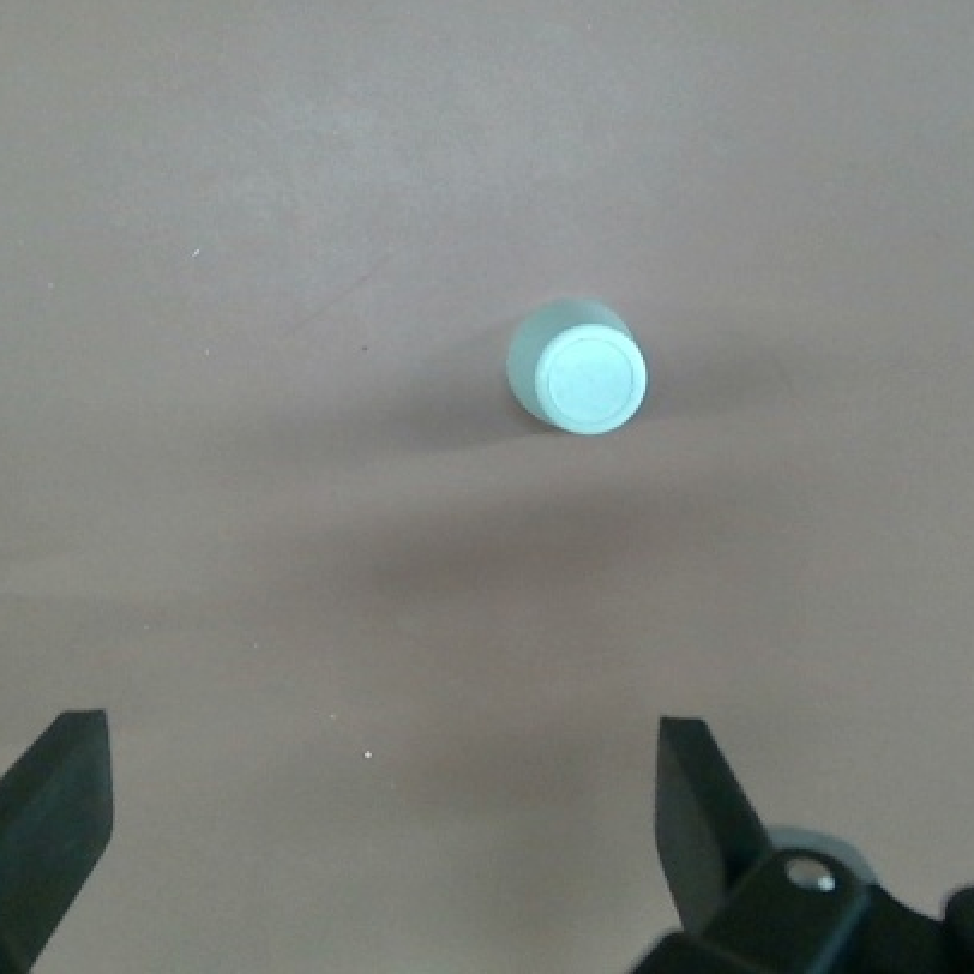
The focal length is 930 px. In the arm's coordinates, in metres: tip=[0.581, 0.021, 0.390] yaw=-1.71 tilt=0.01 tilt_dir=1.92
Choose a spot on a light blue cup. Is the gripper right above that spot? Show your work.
Light blue cup: at (574, 356)
Where the gripper would land: (434, 423)
Offset right in the image ≈ 0.071 m
Offset up in the image ≈ 0.045 m
Image right, in the arm's axes = (cos(yaw), sin(yaw)) = (cos(-1.71), sin(-1.71)) = (-0.139, -0.990)
Image up, in the arm's axes = (-sin(yaw), cos(yaw)) = (0.990, -0.139)
Move = offset right × image right + offset up × image up = 0.071 × (-0.139, -0.990) + 0.045 × (0.990, -0.139) = (0.035, -0.077) m
Goal = tip + move = (0.581, 0.021) + (0.035, -0.077) = (0.616, -0.056) m
Length of the move = √(0.035² + (-0.077)²) = 0.085 m
Lined up (within 0.02 m)? 0.085 ≥ 0.02, so no
